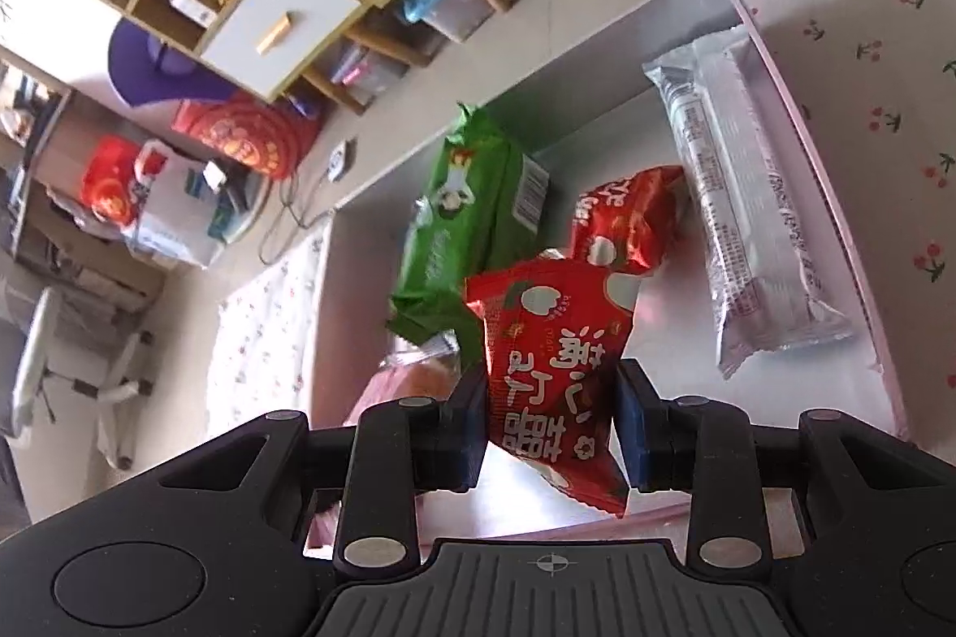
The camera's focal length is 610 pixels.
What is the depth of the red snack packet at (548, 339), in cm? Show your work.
Real span ≈ 4.4 cm
Endpoints: (541, 474), (553, 259)
Span in the image = sqrt((553 - 541)^2 + (474 - 259)^2) = 215 px
Distance from the camera = focal length * real span / span in the image = 610 * 4.4 / 215 = 12.5 cm
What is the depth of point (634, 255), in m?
0.204
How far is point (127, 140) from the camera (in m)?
1.494
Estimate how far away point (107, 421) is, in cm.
171.1
